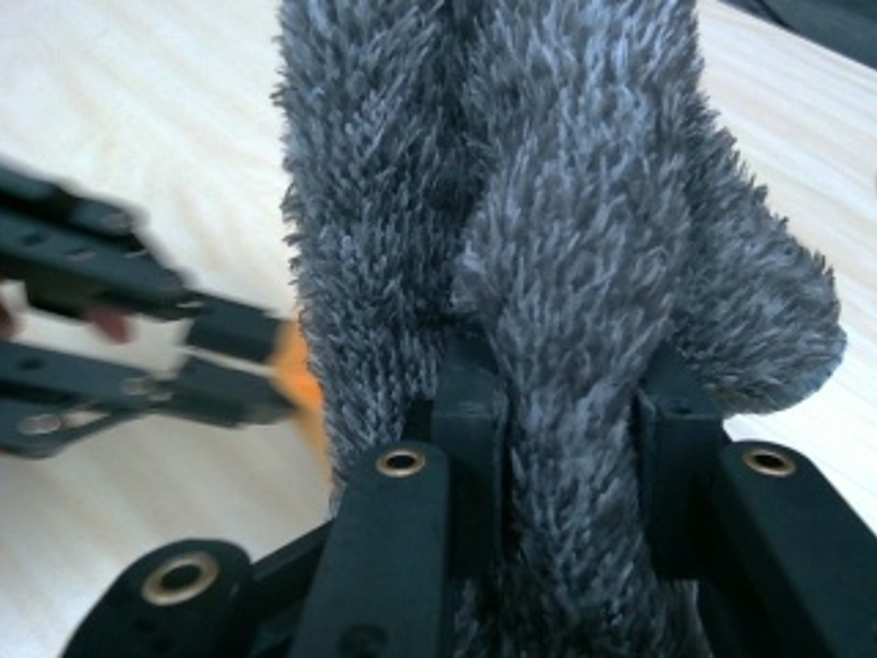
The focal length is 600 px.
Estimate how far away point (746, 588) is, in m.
0.06
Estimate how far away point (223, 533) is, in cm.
23.0
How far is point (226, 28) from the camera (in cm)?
38.4
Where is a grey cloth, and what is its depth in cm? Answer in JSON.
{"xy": [538, 206], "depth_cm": 7.5}
